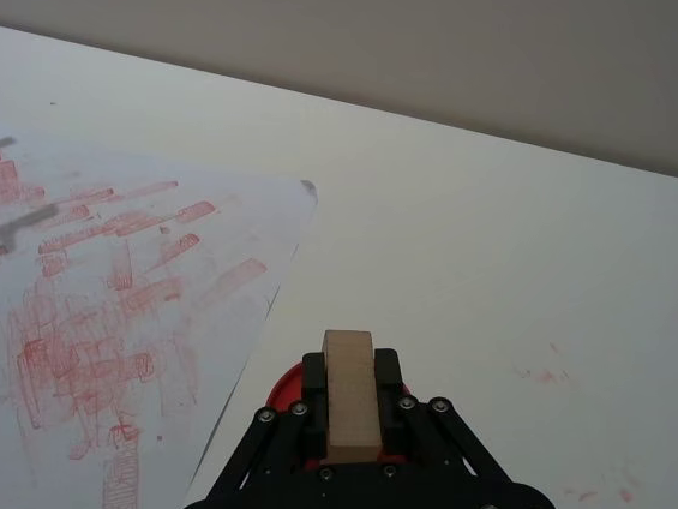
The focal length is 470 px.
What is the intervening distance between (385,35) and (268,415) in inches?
10.54

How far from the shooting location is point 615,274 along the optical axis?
0.863 ft

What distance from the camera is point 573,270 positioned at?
264 mm

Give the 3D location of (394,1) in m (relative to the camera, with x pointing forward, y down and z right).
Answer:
(0.298, -0.162, 0.035)

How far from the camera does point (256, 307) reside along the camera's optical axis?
0.784 ft

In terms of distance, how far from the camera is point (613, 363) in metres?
0.228

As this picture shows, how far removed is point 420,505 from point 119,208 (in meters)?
0.245

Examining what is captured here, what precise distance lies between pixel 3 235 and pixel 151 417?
5.80 inches

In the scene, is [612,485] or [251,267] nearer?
[612,485]

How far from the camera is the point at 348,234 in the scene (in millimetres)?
276

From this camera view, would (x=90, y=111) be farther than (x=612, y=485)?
Yes

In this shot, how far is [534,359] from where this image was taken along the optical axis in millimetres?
227

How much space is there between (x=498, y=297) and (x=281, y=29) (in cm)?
24.1

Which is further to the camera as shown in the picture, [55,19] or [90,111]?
[55,19]

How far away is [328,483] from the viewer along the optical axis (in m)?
0.107

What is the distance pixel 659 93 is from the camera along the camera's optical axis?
0.935 ft

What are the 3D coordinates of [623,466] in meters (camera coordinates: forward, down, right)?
(0.196, 0.088, 0.117)

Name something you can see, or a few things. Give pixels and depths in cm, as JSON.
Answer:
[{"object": "stamp", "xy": [349, 370], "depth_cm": 16.1}]
